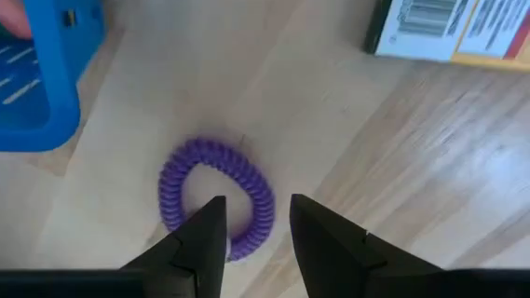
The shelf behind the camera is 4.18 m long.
Quick one: in the hand's frame, is the blue bin near <3, 74> up or down from the tool line, and how far in cm?
Answer: The up/down move of the end effector in its own frame that lines it up with the blue bin near <3, 74> is 4.8 cm up.
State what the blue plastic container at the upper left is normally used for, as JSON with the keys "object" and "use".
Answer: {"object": "blue plastic container", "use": "holding and storing small items"}
How much up or down, in gripper terms, separates the jaws' aim from the point near <455, 22> in cm?
Answer: The up/down offset of the point near <455, 22> from the tool axis, in the end effector's frame, is 6.2 cm up.
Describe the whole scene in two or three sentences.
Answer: A purple, coiled ring lies on a light wood-patterned surface, close to two black gripper fingers at the bottom edge. Part of a blue plastic container is at the upper left, and part of a box with a barcode is at the upper right.
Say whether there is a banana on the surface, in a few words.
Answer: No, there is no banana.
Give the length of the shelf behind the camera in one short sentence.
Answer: The shelf behind the camera is 4.18 m long.
Where does the blue bin near <3, 74> sit, left or right, with respect to the gripper?
Answer: In this image, the blue bin near <3, 74> sits on the gripper's left.
